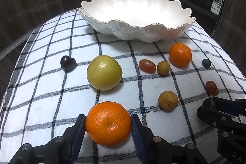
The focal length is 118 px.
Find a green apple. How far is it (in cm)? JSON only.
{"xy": [104, 72], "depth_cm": 14.4}
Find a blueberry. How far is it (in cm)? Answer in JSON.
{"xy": [206, 63], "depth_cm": 17.1}
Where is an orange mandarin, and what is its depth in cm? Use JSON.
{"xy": [108, 123], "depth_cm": 9.9}
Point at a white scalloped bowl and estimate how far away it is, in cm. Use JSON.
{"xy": [148, 30], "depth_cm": 16.5}
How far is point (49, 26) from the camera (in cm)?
33.3
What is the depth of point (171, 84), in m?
0.167
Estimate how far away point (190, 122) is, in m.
0.128
